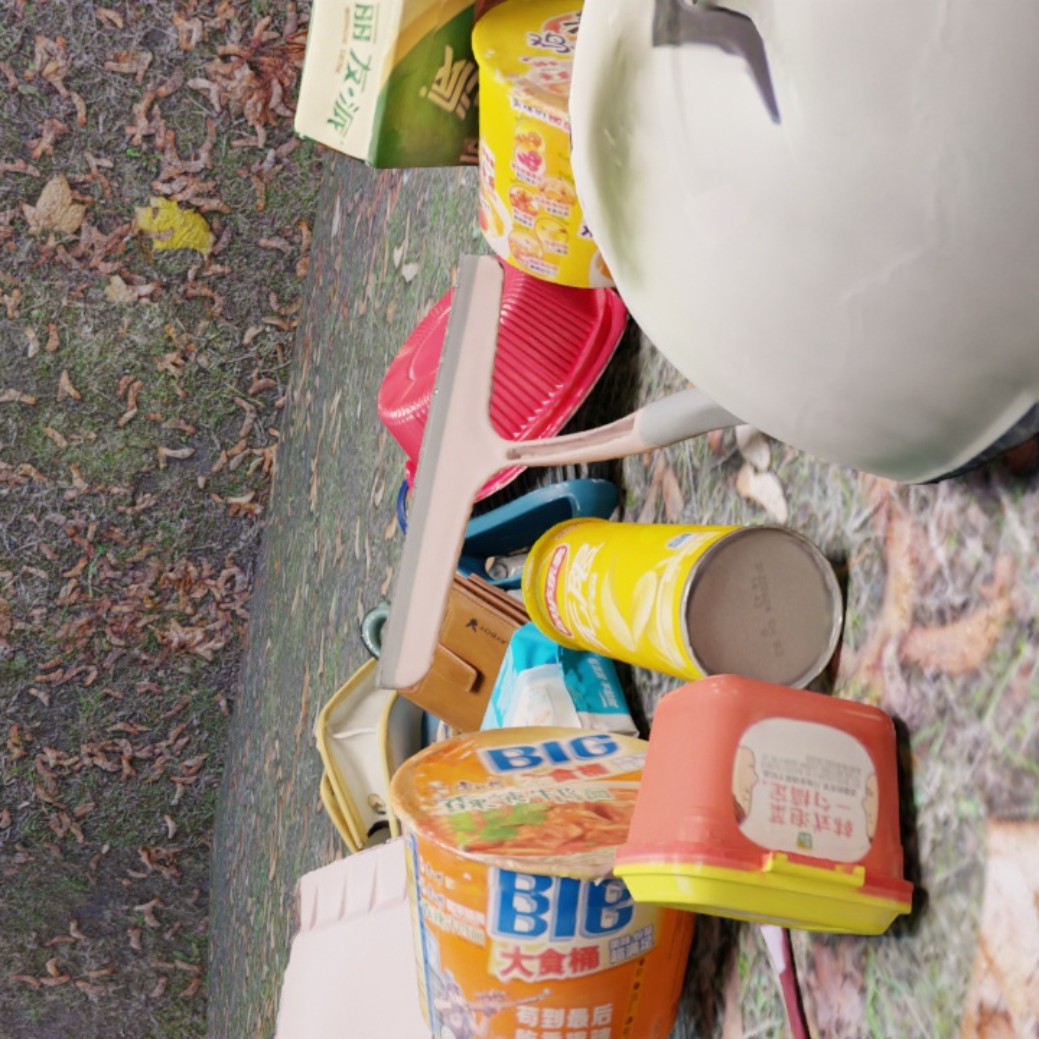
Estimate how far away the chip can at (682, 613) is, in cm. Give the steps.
Edges: (520, 587), (842, 611)
Physical span across the line of sight ≈ 14.8 cm
Span in pixels = sqrt((842 - 520)^2 + (611 - 587)^2) = 323 px
Focal length ≈ 1320 px
Distance = focal length * physical span / span in pixels = 1320 * 14.8 / 323 = 60.5 cm
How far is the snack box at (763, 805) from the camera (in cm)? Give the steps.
Edges: (616, 852), (903, 852)
Physical span across the line of sight ≈ 10.2 cm
Span in pixels = 903 - 616 = 287 px
Distance = focal length * physical span / span in pixels = 1320 * 10.2 / 287 = 46.9 cm
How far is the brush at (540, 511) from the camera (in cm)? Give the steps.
Edges: (464, 575), (599, 475)
Physical span across the line of sight ≈ 10.2 cm
Span in pixels = sqrt((599 - 464)^2 + (575 - 475)^2) = 168 px
Distance = focal length * physical span / span in pixels = 1320 * 10.2 / 168 = 80.1 cm
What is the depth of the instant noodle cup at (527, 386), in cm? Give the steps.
Edges: (377, 413), (627, 312)
Physical span across the line of sight ≈ 16.7 cm
Span in pixels = sqrt((627 - 377)^2 + (413 - 312)^2) = 270 px
Distance = focal length * physical span / span in pixels = 1320 * 16.7 / 270 = 81.6 cm
